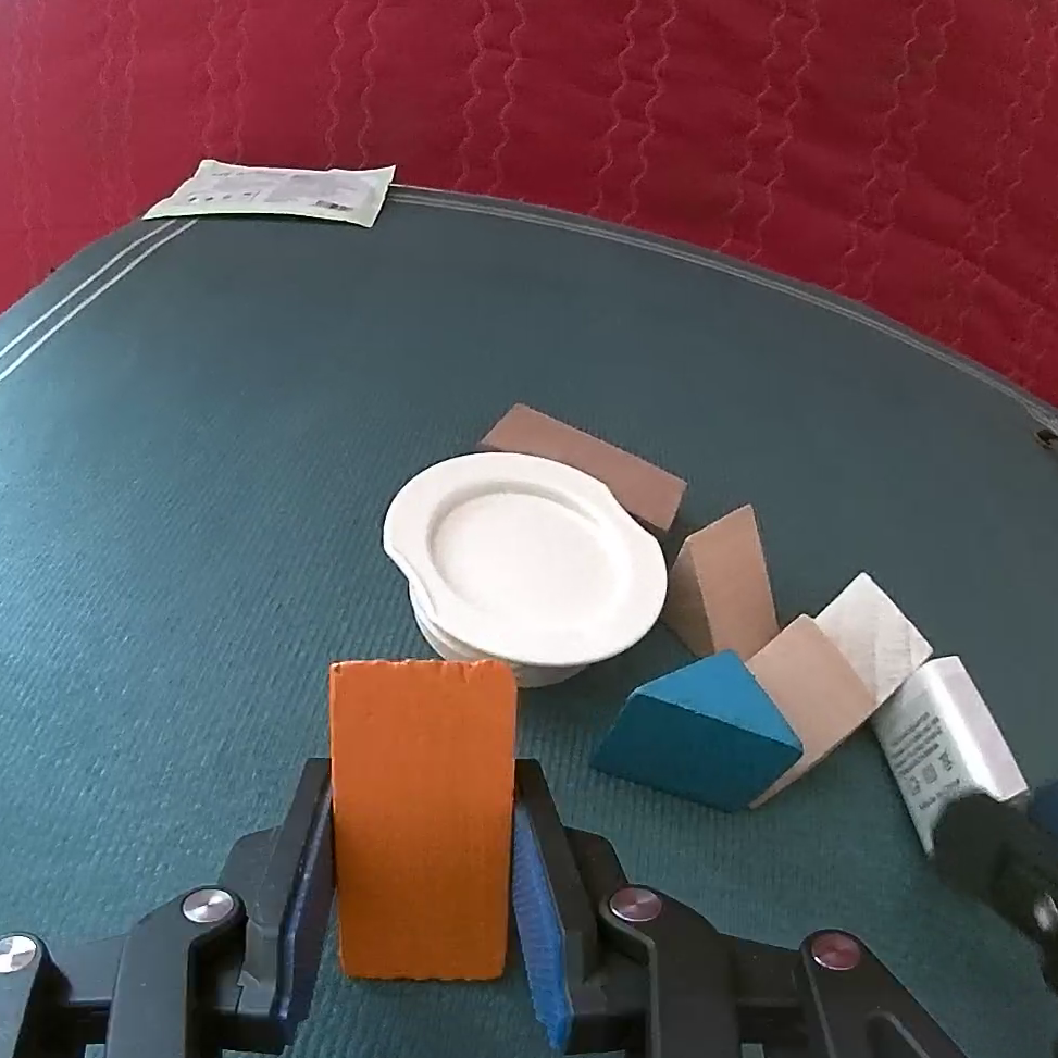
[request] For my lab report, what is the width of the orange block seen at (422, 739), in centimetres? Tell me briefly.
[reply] roughly 2.9 cm
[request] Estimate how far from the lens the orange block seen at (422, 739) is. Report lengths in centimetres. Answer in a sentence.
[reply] The camera is 10.4 cm from the orange block seen at (422, 739).
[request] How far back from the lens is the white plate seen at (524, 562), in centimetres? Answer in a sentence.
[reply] It's 15.3 cm away.
